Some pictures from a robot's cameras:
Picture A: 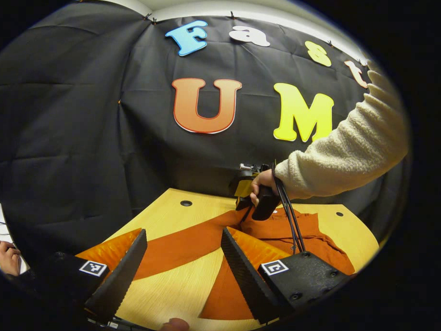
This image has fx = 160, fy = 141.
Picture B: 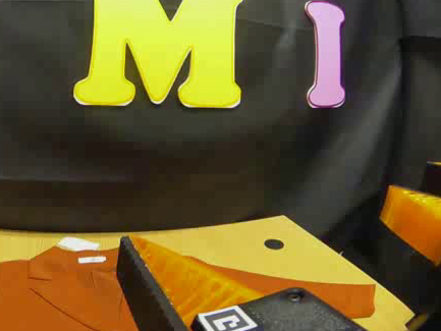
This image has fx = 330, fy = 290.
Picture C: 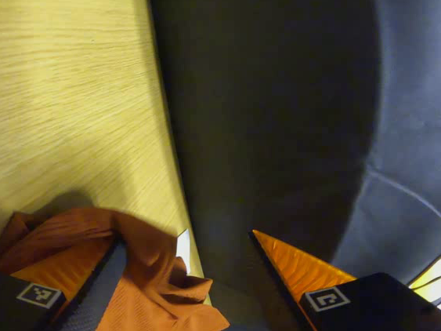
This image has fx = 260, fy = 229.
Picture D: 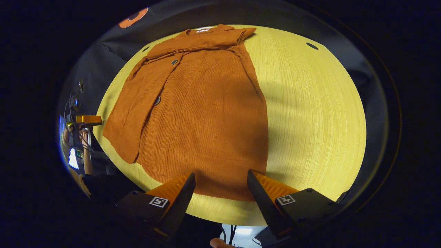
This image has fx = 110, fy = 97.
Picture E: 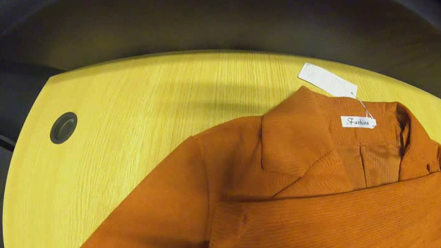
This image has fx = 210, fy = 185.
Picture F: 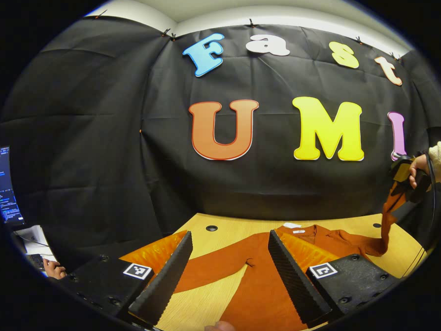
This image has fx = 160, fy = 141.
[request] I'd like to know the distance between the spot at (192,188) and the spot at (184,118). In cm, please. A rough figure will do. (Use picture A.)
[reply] 40 centimeters.
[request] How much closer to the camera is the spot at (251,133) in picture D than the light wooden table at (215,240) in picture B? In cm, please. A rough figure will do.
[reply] 65 centimeters.
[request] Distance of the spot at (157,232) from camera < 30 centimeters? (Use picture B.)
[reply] No.
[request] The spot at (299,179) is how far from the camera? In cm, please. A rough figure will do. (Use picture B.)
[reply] 90 centimeters.
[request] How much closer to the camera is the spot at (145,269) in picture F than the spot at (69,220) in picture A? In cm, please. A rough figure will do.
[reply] 35 centimeters.
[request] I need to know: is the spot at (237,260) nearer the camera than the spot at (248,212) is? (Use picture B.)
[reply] Yes.
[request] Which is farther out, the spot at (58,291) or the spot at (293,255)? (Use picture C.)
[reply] The spot at (293,255).
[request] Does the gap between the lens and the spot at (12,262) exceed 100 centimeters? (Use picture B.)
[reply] No.
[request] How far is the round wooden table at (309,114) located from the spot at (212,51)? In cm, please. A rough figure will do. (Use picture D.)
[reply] 27 centimeters.
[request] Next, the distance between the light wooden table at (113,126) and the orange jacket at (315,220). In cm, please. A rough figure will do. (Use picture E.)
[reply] 26 centimeters.
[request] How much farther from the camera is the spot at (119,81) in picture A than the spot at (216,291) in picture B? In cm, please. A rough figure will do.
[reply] 43 centimeters.
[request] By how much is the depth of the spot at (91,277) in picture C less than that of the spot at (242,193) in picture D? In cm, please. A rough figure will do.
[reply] 5 centimeters.
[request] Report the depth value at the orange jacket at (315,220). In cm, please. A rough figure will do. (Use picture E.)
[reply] 15 centimeters.
